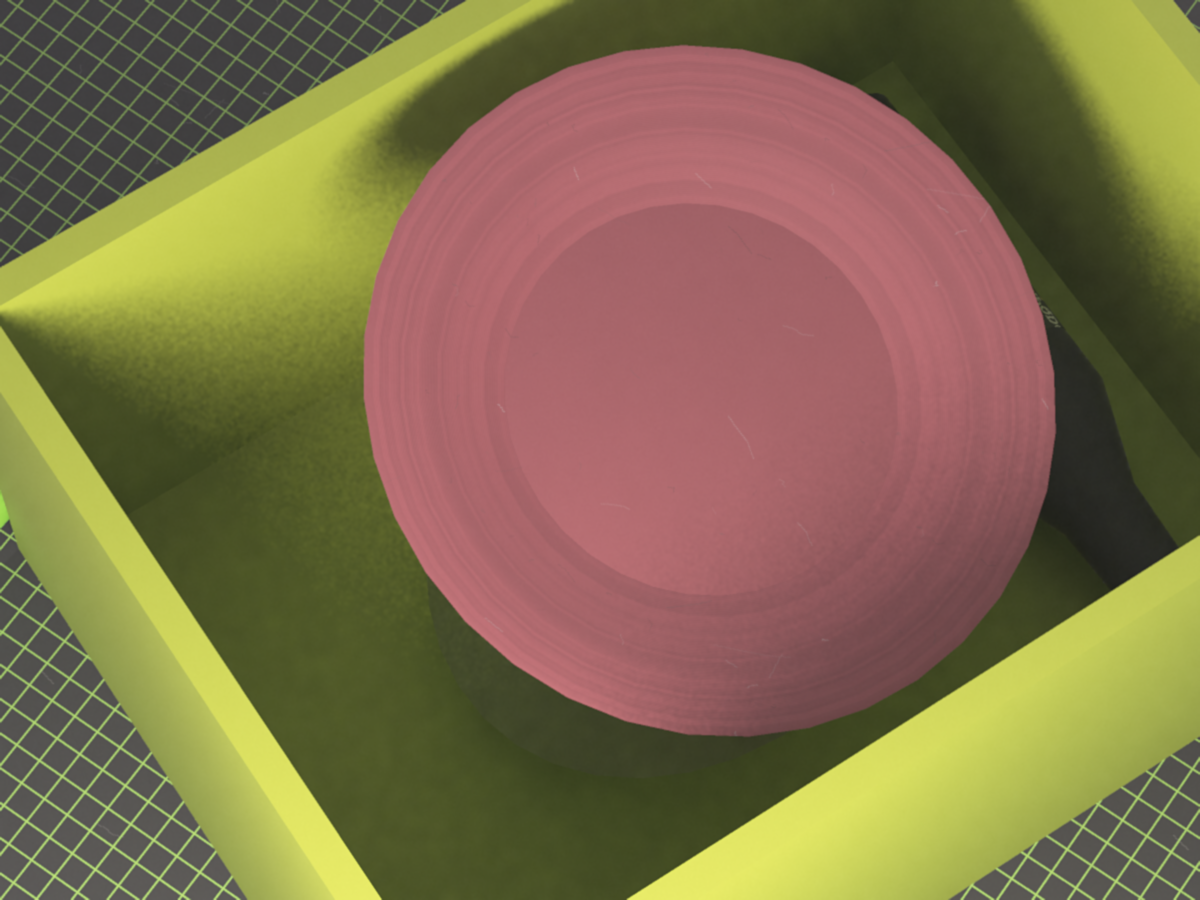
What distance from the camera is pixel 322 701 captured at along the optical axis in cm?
153.4

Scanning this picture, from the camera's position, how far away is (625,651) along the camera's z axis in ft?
4.46

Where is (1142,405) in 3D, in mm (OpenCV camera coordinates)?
(205, -17, 1584)

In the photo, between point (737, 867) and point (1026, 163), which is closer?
point (737, 867)

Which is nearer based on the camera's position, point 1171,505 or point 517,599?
point 517,599

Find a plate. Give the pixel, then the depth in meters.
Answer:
(709,391), 1.398 meters

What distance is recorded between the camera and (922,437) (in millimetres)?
1407

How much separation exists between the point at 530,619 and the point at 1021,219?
1.129 ft

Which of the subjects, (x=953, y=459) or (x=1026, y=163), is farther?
(x=1026, y=163)

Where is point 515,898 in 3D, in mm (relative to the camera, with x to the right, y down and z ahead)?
(-30, 161, 1507)

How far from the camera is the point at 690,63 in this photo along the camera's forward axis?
1.41m

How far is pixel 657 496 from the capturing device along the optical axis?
54.54 inches

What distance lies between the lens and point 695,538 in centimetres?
138.5

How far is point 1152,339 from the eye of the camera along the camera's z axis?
1.55m

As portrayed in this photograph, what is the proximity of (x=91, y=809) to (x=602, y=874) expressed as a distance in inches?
7.35

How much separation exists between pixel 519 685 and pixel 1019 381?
0.22 metres

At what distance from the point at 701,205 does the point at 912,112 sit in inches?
9.44

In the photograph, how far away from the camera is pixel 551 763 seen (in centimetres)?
152.6
